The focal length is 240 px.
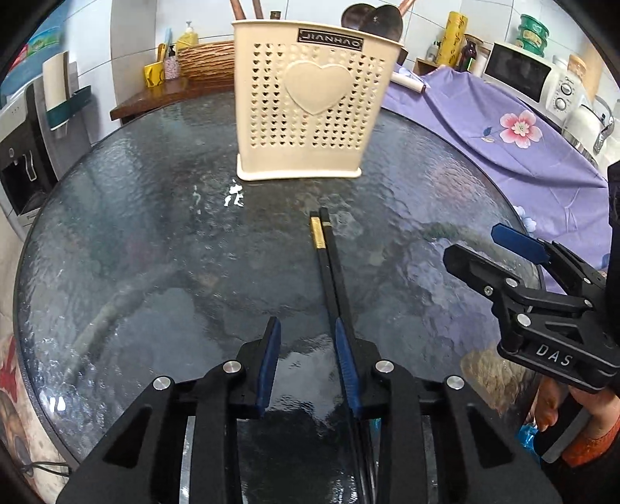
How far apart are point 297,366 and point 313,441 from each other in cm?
4.6

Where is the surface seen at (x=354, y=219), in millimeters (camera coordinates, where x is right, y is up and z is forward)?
(40, 37, 209)

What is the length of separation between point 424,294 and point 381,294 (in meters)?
0.038

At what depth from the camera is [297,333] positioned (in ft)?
0.459

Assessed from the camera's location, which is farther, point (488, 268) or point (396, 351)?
point (396, 351)

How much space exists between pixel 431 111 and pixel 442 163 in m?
0.425

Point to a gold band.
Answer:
(317, 232)

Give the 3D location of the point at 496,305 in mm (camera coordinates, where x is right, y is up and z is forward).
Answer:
(95, -23, 92)

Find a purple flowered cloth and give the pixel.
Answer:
(503, 128)

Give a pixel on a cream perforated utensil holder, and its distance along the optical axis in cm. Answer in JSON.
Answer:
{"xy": [310, 112], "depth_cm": 17.7}

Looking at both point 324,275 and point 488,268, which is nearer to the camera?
point 488,268

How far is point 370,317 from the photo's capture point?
0.501ft

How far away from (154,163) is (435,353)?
356 millimetres

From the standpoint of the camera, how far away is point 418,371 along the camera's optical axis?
0.131m

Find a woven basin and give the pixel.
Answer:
(205,58)

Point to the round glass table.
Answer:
[155,240]

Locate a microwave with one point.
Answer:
(523, 73)

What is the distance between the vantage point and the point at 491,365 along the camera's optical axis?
13.5 cm

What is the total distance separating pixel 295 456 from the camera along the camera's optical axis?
9.5 cm

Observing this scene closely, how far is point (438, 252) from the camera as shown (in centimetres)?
19.9

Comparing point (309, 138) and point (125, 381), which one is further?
point (309, 138)

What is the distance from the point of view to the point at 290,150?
208 mm

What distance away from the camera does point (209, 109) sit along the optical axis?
372 mm
